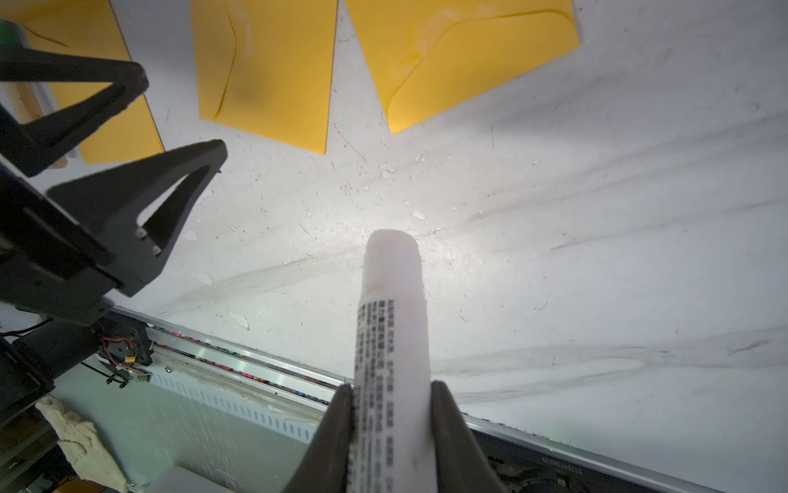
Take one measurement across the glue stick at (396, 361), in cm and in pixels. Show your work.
Actual size ≈ 2.3 cm
Endpoints: (354, 361), (429, 361)
Size in the image = 429 - 354 = 75 px
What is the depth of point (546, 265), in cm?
19.4
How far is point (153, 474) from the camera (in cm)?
57.9
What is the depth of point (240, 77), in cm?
20.1
